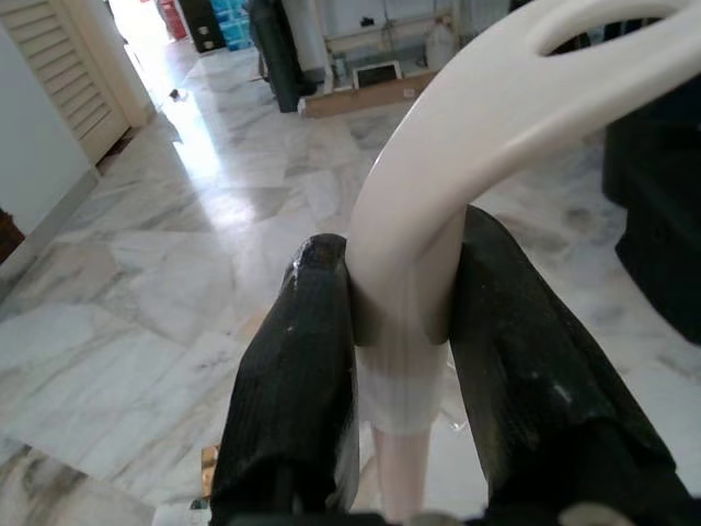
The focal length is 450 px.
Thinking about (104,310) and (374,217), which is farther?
(104,310)

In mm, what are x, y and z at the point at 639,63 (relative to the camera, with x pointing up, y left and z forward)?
(30, -45, 70)

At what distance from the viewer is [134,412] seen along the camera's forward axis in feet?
3.32

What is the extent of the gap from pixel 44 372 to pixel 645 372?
1.42 m

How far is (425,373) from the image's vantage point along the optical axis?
0.10 meters

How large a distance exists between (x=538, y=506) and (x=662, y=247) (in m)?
1.01

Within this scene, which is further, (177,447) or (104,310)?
(104,310)

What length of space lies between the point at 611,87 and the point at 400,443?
0.10 m

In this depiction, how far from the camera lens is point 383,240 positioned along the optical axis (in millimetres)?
68

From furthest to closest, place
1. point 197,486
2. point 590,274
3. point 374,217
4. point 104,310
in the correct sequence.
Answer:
point 104,310 > point 590,274 > point 197,486 > point 374,217

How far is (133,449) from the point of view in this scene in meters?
0.94

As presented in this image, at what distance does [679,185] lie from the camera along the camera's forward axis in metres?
0.88

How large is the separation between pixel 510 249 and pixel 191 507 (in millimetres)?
912

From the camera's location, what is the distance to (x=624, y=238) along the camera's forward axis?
3.504ft

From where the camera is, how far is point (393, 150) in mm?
68

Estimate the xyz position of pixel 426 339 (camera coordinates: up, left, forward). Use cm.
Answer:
(-1.6, -1.5, 8.6)

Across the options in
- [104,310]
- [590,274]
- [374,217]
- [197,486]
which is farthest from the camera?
[104,310]

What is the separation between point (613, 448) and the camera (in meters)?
0.07

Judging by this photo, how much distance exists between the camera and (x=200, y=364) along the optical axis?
1082 millimetres

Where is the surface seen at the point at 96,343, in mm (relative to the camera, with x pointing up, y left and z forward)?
(-246, 703, 1216)

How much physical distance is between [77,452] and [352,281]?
115.0cm

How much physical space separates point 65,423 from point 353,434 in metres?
1.22

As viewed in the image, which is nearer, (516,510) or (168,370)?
(516,510)
